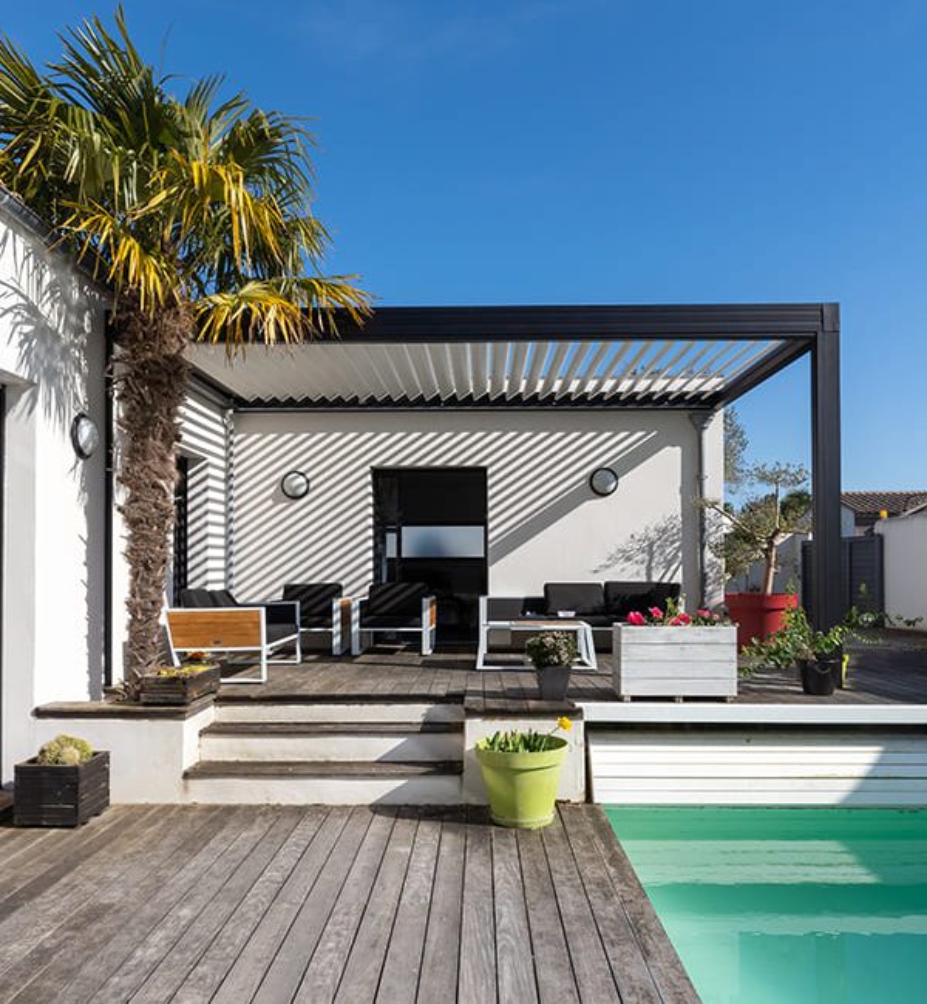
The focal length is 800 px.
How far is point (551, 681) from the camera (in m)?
5.02
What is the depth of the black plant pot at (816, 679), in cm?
541.4
